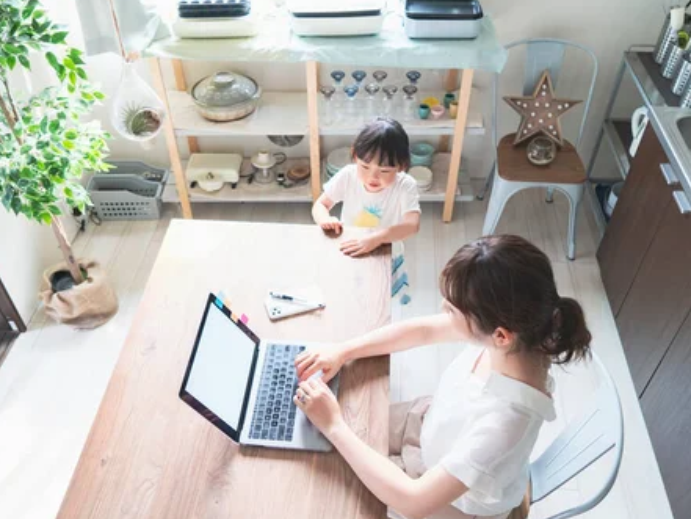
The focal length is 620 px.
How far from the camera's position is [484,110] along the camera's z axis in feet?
9.46

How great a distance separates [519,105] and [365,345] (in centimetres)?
160

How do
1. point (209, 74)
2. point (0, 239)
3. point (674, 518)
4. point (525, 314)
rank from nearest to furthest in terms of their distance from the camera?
point (525, 314) → point (674, 518) → point (0, 239) → point (209, 74)

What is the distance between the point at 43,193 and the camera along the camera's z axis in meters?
1.84

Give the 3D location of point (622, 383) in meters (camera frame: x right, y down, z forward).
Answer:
(1.01, 0.45, 2.31)

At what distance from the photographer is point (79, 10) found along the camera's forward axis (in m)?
2.37

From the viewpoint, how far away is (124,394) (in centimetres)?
137

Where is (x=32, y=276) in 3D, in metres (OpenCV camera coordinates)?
(-1.31, 0.07, 2.56)

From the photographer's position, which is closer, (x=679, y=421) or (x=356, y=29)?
(x=679, y=421)

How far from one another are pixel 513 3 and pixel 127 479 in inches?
92.2

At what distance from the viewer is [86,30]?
2.41m

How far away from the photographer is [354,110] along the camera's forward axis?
274 centimetres

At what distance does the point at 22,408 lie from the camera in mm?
2207

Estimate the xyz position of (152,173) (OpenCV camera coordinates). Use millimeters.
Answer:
(-966, -431, 3099)

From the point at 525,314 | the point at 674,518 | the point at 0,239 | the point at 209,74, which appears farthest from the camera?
the point at 209,74

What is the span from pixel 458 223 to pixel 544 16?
96 centimetres

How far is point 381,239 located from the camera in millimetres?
1735

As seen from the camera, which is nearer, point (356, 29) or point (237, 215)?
point (356, 29)

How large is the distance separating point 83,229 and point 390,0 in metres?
1.77

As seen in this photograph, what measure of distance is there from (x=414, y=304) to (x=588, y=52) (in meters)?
1.32

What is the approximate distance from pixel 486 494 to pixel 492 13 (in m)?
2.12

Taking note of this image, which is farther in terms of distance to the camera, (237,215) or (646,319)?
(237,215)

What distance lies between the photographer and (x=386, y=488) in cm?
117
